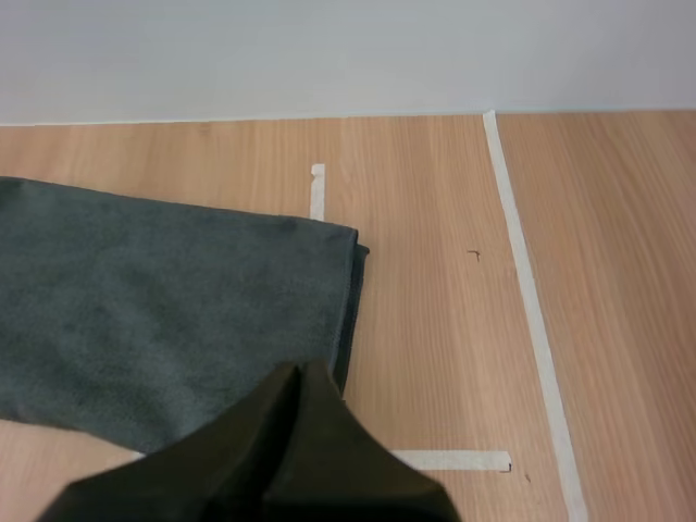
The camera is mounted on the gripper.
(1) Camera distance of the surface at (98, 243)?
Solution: Roughly 36.2 centimetres from the viewpoint.
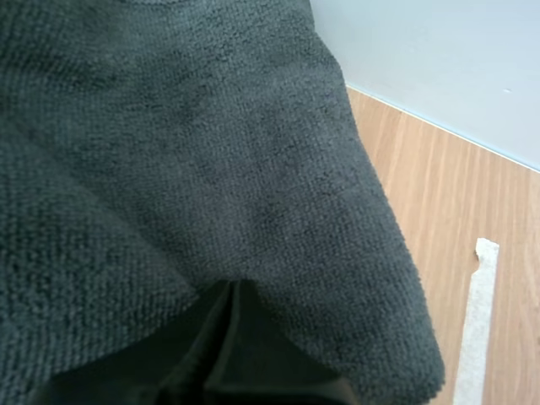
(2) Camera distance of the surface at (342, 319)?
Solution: Roughly 9.8 centimetres from the viewpoint.
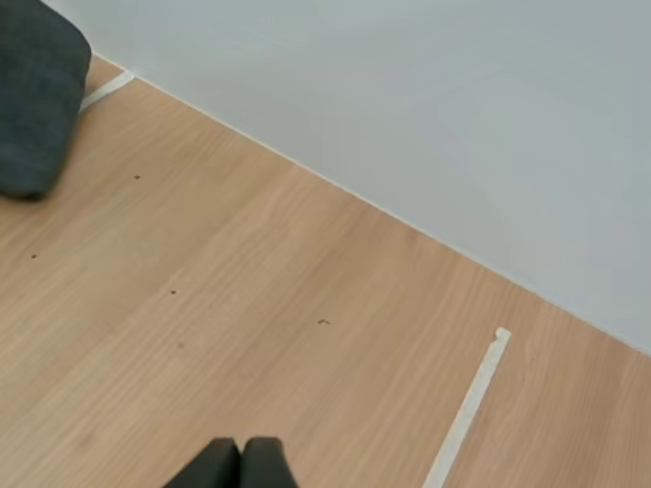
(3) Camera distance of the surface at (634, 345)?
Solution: Roughly 52.5 centimetres from the viewpoint.
